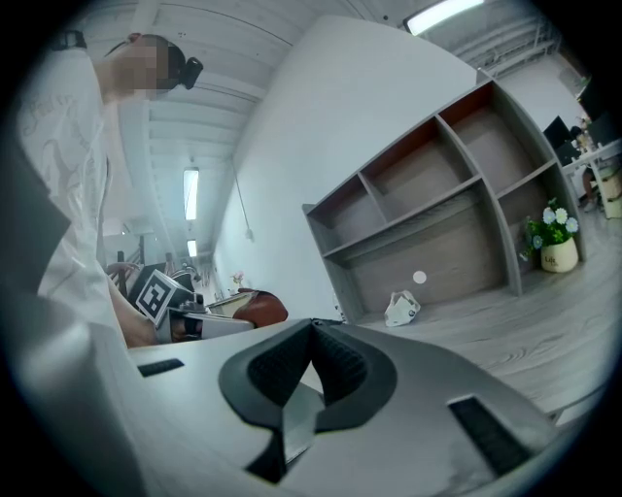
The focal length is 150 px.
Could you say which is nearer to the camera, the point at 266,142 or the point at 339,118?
the point at 339,118

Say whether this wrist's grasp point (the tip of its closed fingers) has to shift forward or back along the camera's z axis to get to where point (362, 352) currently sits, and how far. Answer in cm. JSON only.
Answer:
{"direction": "back", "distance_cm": 4.5}

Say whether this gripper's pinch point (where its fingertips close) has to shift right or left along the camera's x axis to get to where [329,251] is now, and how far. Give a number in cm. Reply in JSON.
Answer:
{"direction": "right", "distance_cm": 8.9}

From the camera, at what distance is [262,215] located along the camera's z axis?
133.4 cm

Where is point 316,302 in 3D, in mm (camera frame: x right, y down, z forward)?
(36, 389, 967)

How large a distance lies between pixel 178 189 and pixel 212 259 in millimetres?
2519

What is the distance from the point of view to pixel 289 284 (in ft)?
3.85

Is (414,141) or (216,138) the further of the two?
(216,138)

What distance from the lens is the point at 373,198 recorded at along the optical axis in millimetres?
453

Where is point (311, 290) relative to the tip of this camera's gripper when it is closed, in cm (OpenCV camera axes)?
(1.0, 25.8, 88.0)

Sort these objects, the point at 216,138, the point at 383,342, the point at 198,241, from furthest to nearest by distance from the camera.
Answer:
the point at 198,241 → the point at 216,138 → the point at 383,342

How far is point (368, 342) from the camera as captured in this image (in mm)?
71

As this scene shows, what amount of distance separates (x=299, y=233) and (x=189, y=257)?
487.0 centimetres

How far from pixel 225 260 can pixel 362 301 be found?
9.233ft

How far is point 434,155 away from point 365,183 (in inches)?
11.20

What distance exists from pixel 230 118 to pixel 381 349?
7.458 ft

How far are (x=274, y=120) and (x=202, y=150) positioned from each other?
4.257ft

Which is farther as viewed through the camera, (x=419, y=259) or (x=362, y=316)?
(x=362, y=316)

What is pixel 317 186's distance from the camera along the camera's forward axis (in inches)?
32.14

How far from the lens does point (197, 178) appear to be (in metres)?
1.56

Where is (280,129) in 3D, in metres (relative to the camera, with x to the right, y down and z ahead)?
(-0.247, -0.940, 0.988)

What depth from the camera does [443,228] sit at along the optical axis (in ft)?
1.32

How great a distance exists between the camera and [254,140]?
4.344 ft

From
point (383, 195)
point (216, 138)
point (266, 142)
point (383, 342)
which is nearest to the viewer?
point (383, 342)

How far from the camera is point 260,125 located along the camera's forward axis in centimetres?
120.3

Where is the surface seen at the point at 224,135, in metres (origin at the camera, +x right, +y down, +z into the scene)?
(-1.129, -1.454, 1.489)

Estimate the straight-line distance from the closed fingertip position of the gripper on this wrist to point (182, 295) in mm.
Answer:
228
